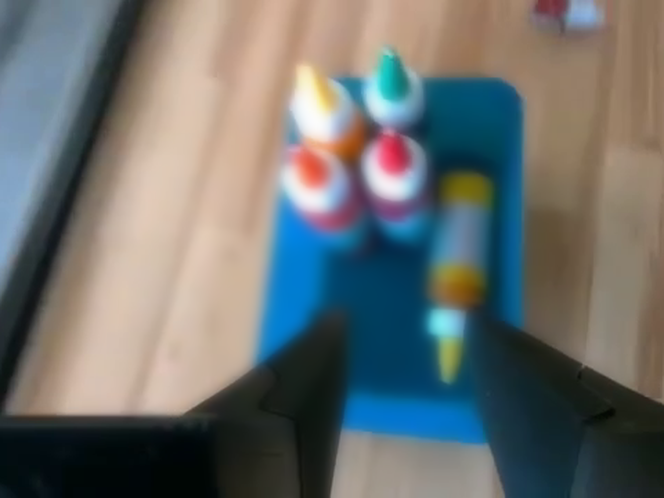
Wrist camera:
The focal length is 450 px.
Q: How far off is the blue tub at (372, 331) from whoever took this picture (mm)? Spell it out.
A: Two hundred seventy-three millimetres
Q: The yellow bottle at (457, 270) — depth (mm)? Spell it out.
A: Two hundred thirty-eight millimetres
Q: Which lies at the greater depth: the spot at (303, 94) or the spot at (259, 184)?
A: The spot at (259, 184)
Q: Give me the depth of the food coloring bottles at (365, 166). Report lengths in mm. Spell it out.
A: Two hundred nine millimetres
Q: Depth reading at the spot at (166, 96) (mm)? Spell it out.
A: Three hundred sixty millimetres
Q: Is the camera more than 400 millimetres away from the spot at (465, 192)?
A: No
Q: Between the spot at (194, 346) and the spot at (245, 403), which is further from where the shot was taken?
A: The spot at (194, 346)
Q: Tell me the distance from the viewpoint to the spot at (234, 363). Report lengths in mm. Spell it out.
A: Two hundred ninety-four millimetres
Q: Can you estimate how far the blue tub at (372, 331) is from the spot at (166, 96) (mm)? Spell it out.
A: Two hundred forty-three millimetres
